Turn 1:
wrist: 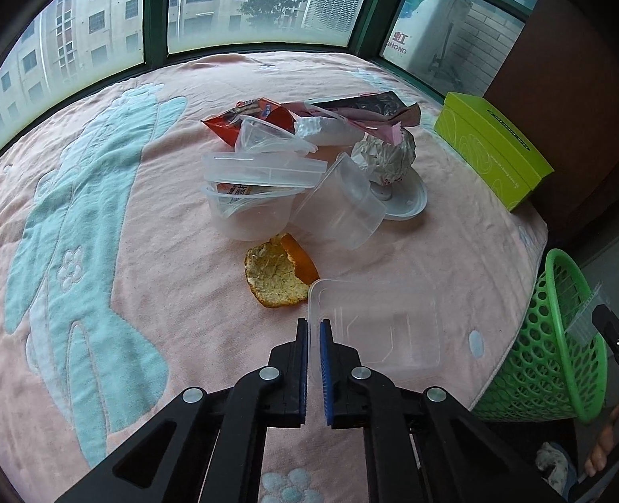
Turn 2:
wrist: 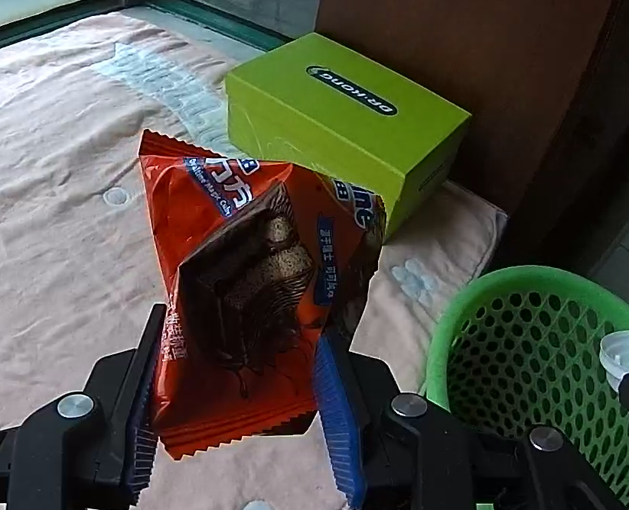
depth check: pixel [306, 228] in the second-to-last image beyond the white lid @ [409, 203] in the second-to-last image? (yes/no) no
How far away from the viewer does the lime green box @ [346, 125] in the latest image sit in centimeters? About 39.5 cm.
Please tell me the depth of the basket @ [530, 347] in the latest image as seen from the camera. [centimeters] Somewhere near 44.2 cm.
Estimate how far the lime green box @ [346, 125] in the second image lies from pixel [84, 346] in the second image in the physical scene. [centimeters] Looks like 27.6 cm.
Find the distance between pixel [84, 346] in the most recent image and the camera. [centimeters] Roughly 30.0 cm.
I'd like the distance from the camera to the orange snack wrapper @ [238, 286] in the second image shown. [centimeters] Somewhere near 10.4 cm.
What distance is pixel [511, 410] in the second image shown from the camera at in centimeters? Maybe 49.1 cm.
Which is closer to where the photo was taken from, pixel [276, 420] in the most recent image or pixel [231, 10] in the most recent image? Pixel [276, 420] in the most recent image is the nearer one.
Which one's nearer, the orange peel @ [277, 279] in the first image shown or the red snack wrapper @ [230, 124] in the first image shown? The orange peel is the nearer one.
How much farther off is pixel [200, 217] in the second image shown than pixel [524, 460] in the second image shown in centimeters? By about 4.4 cm.
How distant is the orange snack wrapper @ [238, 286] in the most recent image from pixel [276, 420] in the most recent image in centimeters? It comes to 3.3 cm.
